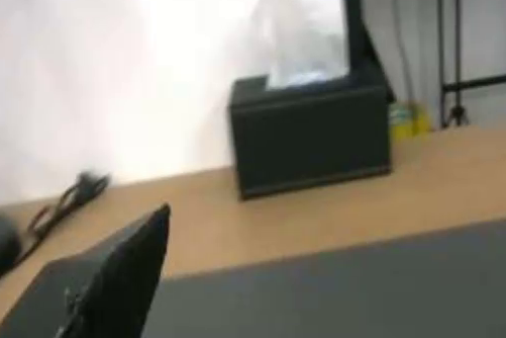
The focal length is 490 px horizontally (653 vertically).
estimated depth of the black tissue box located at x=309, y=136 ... 62 centimeters.
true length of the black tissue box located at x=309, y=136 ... 19 centimeters.
